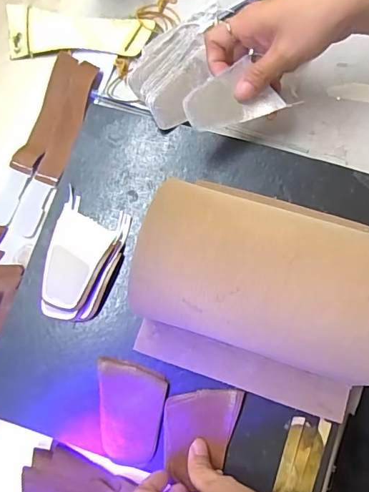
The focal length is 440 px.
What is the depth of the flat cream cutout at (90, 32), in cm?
46.2
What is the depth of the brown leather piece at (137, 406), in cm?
37.2
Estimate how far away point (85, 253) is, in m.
0.38
